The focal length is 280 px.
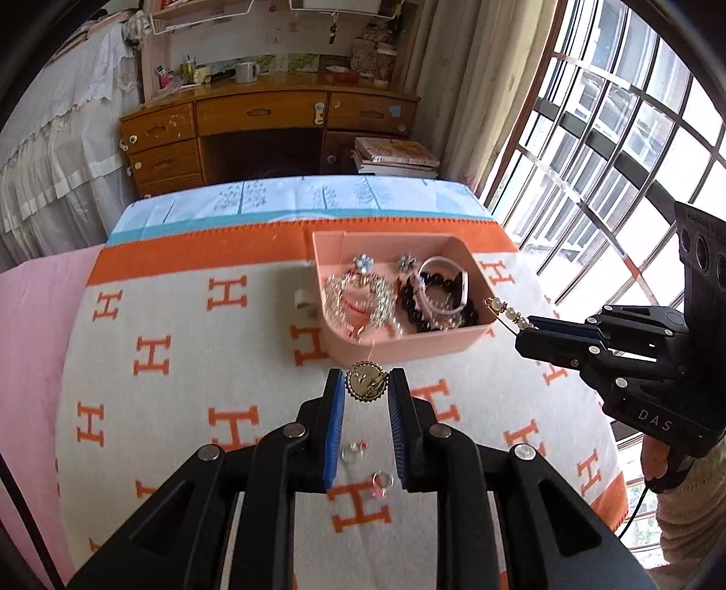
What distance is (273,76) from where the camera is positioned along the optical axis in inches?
34.26

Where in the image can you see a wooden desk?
(272, 132)

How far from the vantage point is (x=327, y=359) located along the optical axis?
0.826 feet

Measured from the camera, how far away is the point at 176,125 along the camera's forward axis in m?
0.699

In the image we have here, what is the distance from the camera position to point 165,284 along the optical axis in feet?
0.885

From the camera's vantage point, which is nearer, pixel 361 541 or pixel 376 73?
pixel 361 541

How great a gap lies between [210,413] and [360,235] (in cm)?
22.8

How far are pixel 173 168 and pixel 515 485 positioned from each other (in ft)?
4.191

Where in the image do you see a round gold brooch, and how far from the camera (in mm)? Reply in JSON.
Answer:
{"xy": [366, 387], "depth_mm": 126}

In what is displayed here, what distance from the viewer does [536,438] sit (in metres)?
0.225

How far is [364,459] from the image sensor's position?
0.666 feet

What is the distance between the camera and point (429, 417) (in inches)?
3.44

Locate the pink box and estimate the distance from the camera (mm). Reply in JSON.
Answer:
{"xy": [409, 347], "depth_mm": 237}

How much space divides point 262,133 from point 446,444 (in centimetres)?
135.9

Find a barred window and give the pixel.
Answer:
(613, 150)

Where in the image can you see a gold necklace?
[359, 295]

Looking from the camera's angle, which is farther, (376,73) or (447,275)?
(376,73)

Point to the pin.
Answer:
(508, 311)

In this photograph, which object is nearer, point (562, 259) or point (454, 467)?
point (454, 467)

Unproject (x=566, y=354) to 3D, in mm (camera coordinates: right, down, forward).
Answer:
(110, 25, 119)

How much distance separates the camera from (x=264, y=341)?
252 millimetres

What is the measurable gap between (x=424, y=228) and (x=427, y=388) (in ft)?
0.784

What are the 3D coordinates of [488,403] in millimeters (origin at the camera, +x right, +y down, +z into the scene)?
(126, 94, 245)
